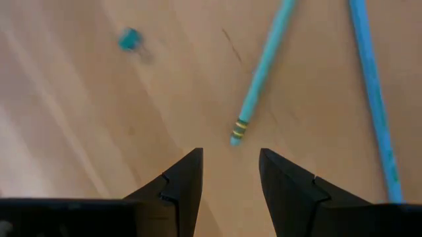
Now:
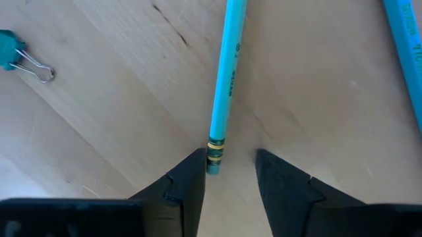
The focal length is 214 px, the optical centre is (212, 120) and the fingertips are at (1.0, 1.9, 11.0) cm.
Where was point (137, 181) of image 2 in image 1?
[182, 144]
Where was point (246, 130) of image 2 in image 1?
[264, 122]
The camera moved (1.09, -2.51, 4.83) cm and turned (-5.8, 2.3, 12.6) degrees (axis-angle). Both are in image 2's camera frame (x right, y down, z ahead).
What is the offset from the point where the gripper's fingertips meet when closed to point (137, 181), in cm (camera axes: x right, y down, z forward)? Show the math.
Same point in image 1: (182, 144)
Lens distortion: small
Corrected for the turn = (182, 144) rotated by (5.8, -2.3, -12.6) degrees = (177, 129)
Disparity in y = 129 - 181 = -52 px
Pixels from centre = 129 - 120 = 9 px
Depth = (focal length * move down - pixels from centre * move ahead) / disparity = (214 * (-2.51) - 9 * 4.83) / (-52) = (-537.14 - 43.47) / (-52) = -580.61 / (-52) = 11.2 cm
Right of the camera = (x - centre x) * depth / focal length = (137 - 212) * 11.2 / 214 = -3.9 cm
Down from the camera = (y - centre y) * depth / focal length = (181 - 120) * 11.2 / 214 = 3.2 cm
From the fingertips = (right, down, depth) - fingertips = (-3.9, 3.2, 11.2) - (1.0, 1.9, 11.0) = (-4.9, 1.3, 0.2) cm
If I closed now, would that point be between the fingertips? maybe
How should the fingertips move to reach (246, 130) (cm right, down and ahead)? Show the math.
Same point in image 1: (264, 122)
Lens distortion: small
Corrected for the turn = (264, 122) rotated by (5.8, -2.3, -12.6) degrees = (252, 90)
Disparity in y = 90 - 130 = -40 px
Pixels from centre = 90 - 120 = -30 px
Depth = (focal length * move down - pixels from centre * move ahead) / disparity = (214 * (-2.51) - (-30) * 4.83) / (-40) = (-537.14 - (-144.9)) / (-40) = -392.24 / (-40) = 9.8 cm
Right of the camera = (x - centre x) * depth / focal length = (246 - 212) * 9.8 / 214 = 1.6 cm
Down from the camera = (y - centre y) * depth / focal length = (130 - 120) * 9.8 / 214 = 0.5 cm
From the fingertips = (right, down, depth) - fingertips = (1.6, 0.5, 9.8) - (1.0, 1.9, 11.0) = (0.6, -1.4, -1.2) cm
If I closed now, would that point be between the fingertips? maybe
